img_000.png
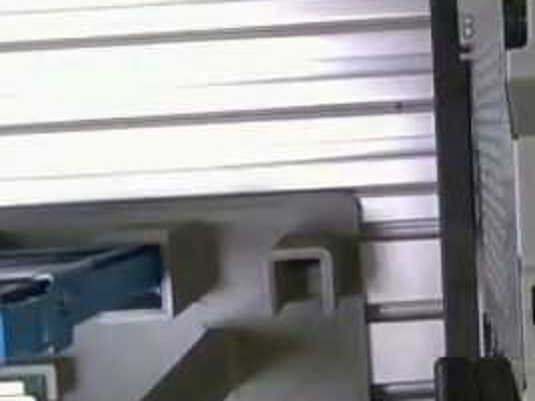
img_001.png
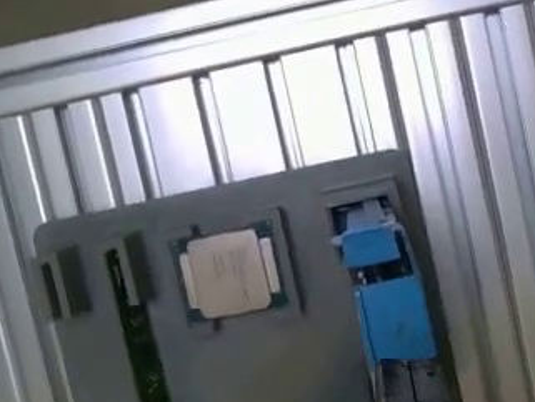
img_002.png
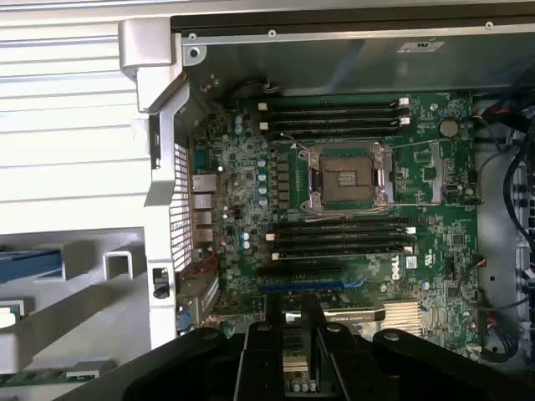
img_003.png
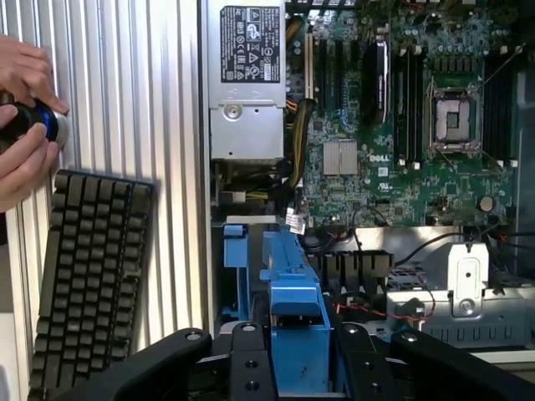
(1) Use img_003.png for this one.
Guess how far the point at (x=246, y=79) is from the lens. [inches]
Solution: 11.0 inches.
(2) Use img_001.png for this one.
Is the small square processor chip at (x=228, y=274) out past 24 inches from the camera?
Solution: No.
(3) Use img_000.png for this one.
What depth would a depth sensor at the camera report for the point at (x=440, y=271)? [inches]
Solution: 14.7 inches.
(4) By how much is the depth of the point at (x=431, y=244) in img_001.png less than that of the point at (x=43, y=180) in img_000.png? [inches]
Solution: 2.3 inches.
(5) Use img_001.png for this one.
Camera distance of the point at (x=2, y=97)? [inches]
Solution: 14.8 inches.
